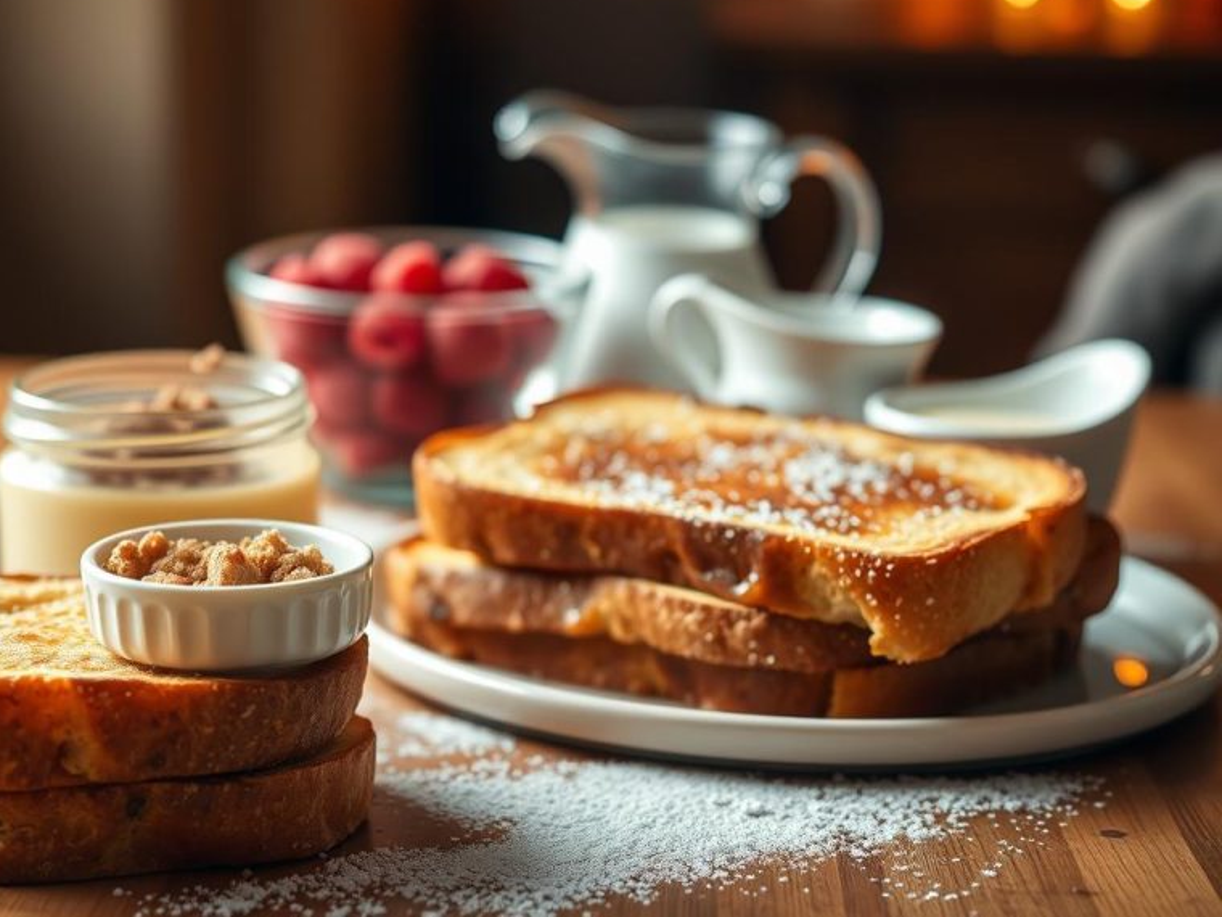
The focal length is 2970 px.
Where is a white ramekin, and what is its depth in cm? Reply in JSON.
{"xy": [232, 607], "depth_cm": 59.1}
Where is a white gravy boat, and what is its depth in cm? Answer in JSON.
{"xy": [790, 348], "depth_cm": 78.8}
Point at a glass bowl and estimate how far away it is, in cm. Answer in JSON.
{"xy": [436, 369], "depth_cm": 81.8}
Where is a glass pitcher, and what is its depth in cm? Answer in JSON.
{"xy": [677, 214], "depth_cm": 86.6}
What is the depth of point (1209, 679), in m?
0.68
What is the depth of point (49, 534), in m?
0.70
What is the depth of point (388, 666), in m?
0.70
